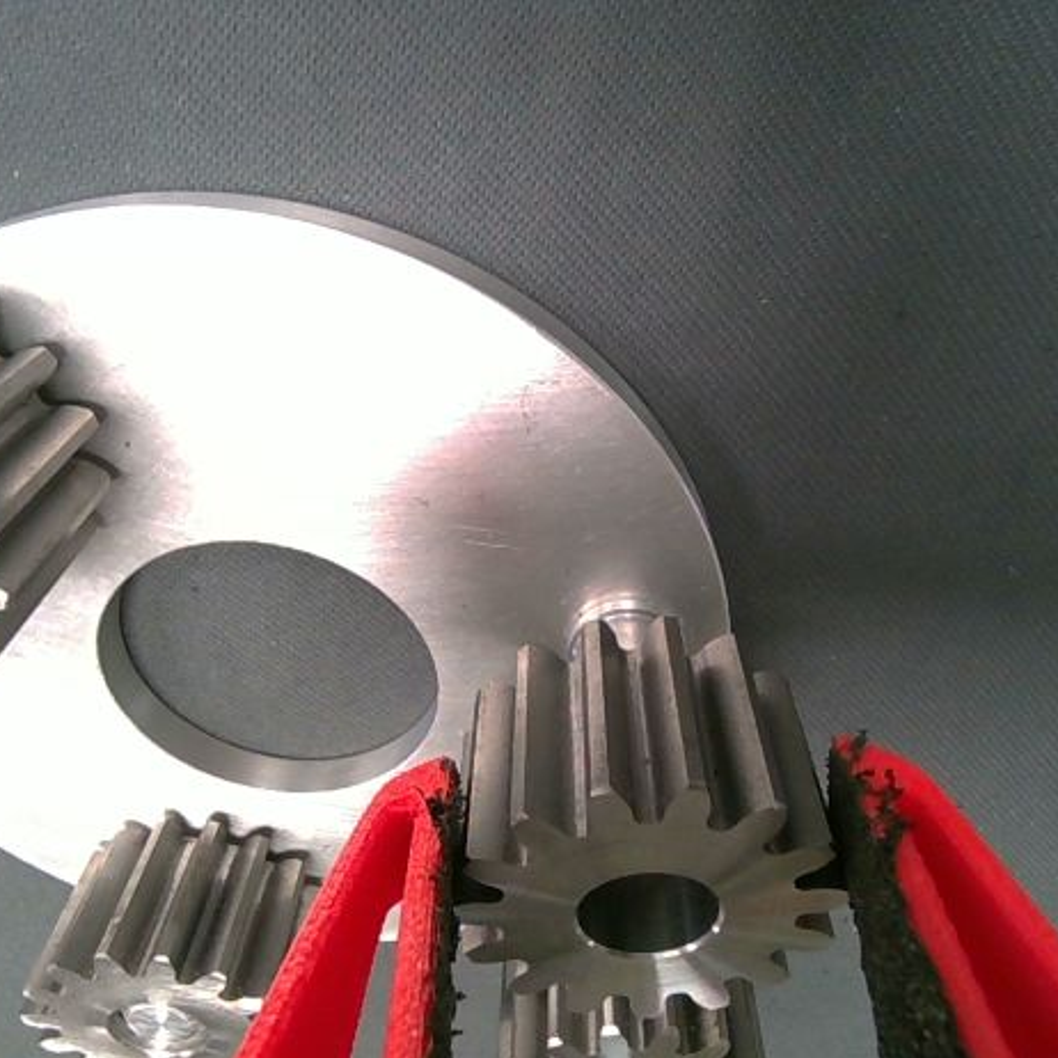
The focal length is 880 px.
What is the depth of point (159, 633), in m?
0.135
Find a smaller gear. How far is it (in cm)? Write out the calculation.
Position in the image: (695, 1052)
Edges: (502, 1031), (759, 1031)
Apparent size = 759 - 502 = 257 px
Actual size ≈ 4.5 cm
Depth = focal length · actual size / apparent size = 880 · 4.5 / 257 = 15.4 cm
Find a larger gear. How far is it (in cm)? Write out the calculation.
Position in the image: (649, 825)
Edges: (469, 830), (821, 805)
Apparent size = √((821 - 469)² + (830 - 805)²) = 353 px
Actual size ≈ 3.4 cm
Depth = focal length · actual size / apparent size = 880 · 3.4 / 353 = 8.5 cm
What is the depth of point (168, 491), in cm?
11.2
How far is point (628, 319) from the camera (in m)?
0.107
